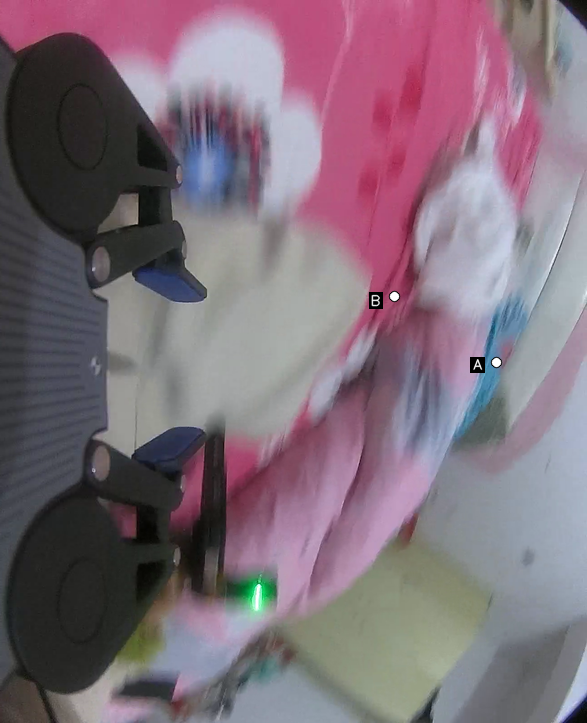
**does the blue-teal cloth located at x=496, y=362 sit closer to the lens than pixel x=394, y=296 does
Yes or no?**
no

